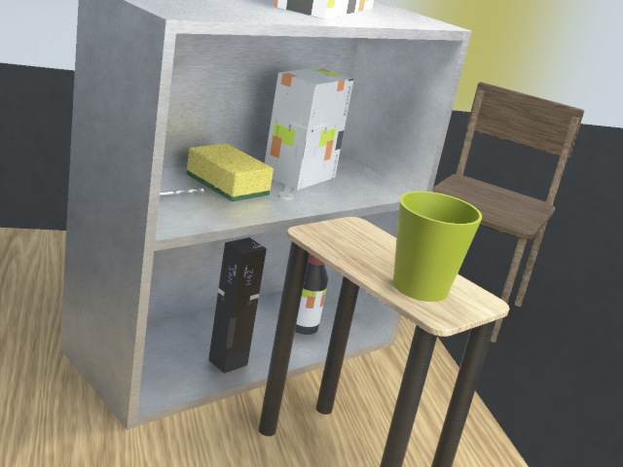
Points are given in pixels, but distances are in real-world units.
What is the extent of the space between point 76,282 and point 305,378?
368 millimetres

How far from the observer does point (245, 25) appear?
2.967ft

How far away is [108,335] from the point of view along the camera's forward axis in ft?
3.452

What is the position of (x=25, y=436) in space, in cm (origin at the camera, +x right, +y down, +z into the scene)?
(-35.6, 25.3, 100.5)

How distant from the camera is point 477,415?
3.979 ft

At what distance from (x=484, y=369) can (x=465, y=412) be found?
1.964 m

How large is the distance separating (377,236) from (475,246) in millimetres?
2949

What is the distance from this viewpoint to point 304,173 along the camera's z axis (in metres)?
1.181

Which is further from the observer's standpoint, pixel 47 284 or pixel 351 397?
pixel 47 284

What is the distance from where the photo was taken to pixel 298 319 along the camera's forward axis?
1.309 meters

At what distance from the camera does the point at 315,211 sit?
3.673ft

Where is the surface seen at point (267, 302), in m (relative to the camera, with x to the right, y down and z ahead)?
(-0.077, 0.119, 1.395)

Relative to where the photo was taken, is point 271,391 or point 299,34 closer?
point 299,34

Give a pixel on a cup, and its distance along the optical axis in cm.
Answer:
(431, 243), 83.7 cm

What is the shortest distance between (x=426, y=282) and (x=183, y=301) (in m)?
0.554

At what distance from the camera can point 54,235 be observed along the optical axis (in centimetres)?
151.6

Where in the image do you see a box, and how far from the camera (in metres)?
(237,304), 1.134 metres

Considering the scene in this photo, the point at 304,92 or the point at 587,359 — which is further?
the point at 587,359

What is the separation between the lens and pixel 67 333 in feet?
3.798
